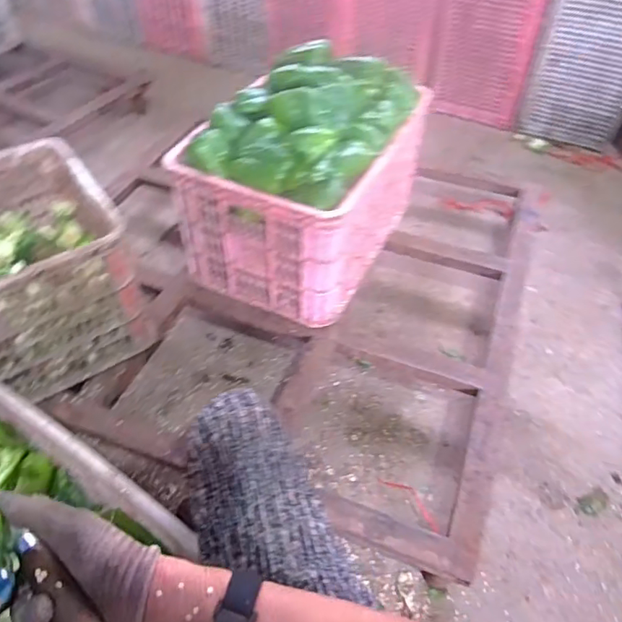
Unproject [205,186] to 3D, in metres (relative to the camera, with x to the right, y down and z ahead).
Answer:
(-0.185, -0.219, 0.937)

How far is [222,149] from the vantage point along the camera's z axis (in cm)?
92.6

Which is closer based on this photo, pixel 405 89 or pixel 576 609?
pixel 576 609

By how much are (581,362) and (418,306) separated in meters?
0.38

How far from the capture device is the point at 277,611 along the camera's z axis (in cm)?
36.7

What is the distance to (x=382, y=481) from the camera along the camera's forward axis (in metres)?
0.98

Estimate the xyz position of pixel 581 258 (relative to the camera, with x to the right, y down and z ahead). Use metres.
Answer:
(0.685, -0.134, 1.358)

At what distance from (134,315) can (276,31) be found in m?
1.36

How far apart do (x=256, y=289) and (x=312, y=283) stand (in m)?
0.15

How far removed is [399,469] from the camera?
1.00 meters

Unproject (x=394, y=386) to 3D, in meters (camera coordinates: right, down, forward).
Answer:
(0.170, 0.154, 1.098)

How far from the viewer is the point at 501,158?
1780 mm

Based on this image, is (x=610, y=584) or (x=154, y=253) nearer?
(x=610, y=584)

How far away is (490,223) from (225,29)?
1.20m

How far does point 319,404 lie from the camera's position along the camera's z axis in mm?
1084

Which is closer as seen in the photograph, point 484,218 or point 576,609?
point 576,609

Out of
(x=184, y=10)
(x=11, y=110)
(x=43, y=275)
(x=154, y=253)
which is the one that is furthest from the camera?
(x=184, y=10)

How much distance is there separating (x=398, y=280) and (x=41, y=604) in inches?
42.59

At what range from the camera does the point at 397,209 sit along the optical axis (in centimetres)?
123.7

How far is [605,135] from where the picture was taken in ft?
5.28

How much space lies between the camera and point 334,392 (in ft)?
3.62

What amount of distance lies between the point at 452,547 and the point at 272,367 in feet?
1.65

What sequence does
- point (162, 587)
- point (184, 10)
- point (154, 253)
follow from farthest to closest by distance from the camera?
point (184, 10)
point (154, 253)
point (162, 587)
